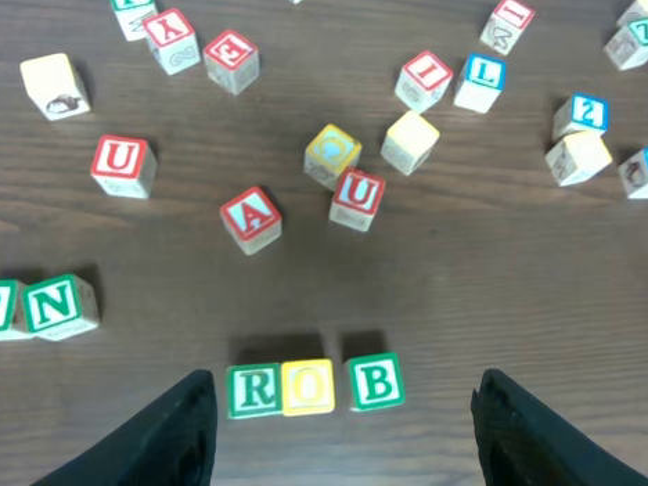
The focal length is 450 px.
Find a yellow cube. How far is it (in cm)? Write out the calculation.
Position in the image: (333, 151)
Opposite edges: (313, 179), (347, 134)
Apparent size = sqrt((347 - 313)^2 + (179 - 134)^2) = 56 px
Actual size ≈ 4.1 cm
Distance from the camera = focal length * actual size / apparent size = 450 * 4.1 / 56 = 32.9 cm
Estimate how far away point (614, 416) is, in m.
0.306
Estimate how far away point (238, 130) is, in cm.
34.6
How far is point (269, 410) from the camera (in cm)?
25.4
